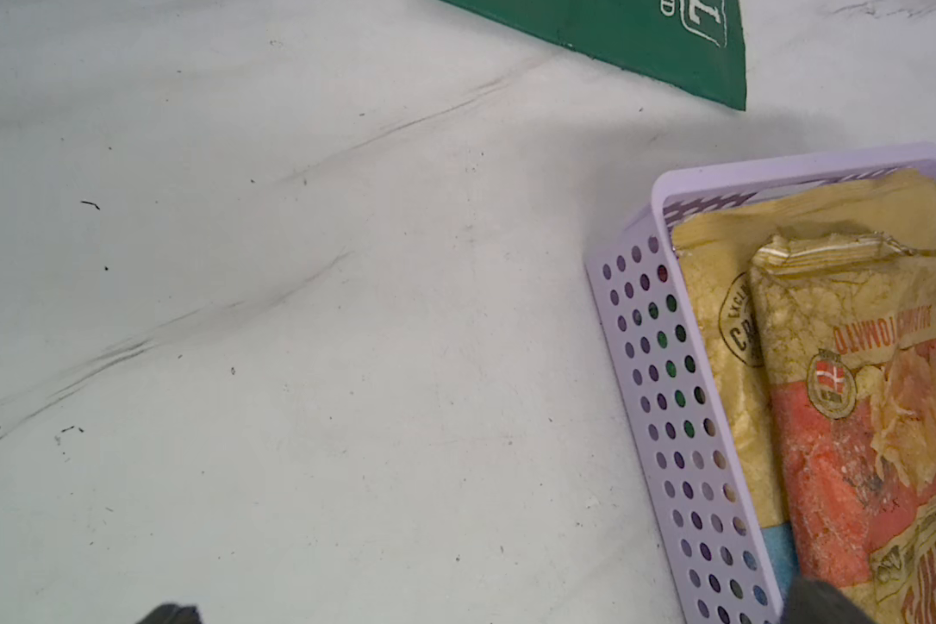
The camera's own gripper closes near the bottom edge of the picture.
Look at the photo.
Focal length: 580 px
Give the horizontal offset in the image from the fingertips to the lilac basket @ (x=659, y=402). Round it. 11 cm right.
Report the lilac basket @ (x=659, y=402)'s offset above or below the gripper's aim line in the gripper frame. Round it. 10 cm down.
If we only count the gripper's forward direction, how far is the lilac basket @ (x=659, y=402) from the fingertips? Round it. 19 cm.
